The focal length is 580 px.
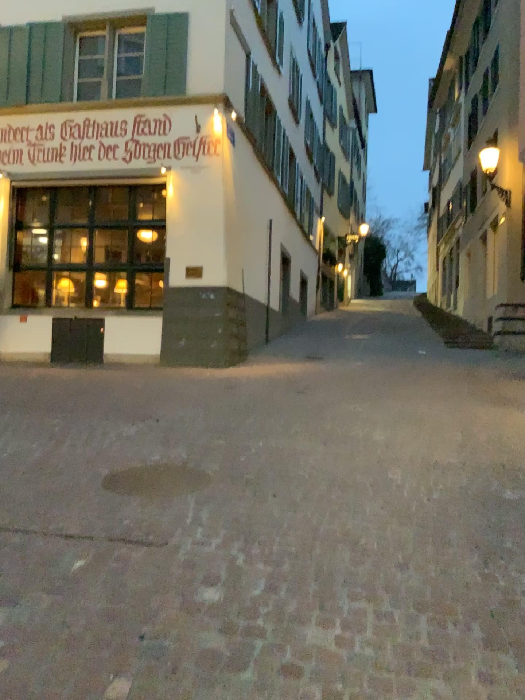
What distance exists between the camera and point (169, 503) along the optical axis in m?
3.45

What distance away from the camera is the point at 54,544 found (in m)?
2.83

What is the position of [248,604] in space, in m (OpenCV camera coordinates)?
(-0.05, 1.06, 2.36)

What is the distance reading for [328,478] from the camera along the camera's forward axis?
4.03 metres

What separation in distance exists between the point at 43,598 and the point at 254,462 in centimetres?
214

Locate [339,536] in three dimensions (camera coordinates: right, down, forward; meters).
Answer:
(0.41, 1.02, 3.05)

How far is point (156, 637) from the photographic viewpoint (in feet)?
6.98

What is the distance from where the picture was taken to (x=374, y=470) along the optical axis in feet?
14.1

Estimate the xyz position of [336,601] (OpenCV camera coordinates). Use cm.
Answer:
(31, 107, 239)

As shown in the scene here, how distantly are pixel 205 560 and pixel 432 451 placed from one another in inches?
111

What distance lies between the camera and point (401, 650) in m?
2.09

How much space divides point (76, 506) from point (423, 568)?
1940 millimetres

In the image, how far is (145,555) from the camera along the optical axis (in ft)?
9.04

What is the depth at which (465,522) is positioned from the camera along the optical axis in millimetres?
3326

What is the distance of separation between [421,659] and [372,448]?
9.40ft

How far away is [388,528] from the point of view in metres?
3.19
